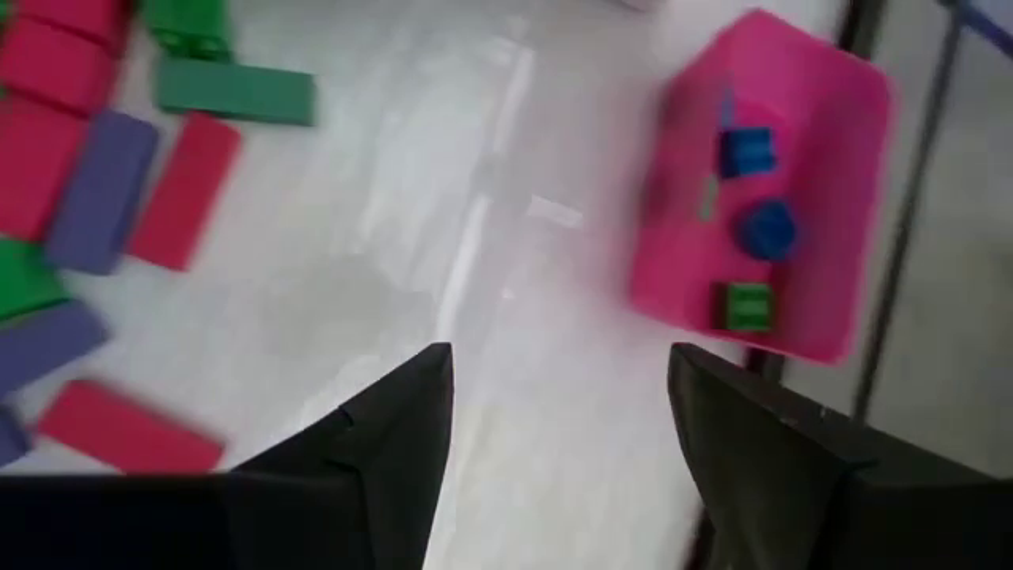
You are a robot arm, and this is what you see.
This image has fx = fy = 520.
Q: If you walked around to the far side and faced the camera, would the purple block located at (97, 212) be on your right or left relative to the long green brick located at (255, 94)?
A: right
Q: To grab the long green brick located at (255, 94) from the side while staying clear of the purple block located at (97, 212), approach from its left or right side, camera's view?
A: right
